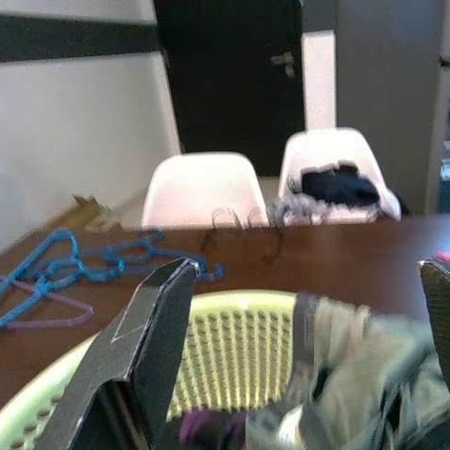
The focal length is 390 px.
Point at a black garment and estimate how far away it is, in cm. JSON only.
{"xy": [334, 185], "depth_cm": 107.1}
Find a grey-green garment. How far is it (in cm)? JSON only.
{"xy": [376, 394], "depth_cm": 22.3}
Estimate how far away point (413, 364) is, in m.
0.244
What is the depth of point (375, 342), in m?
0.264
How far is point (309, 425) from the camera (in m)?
0.238
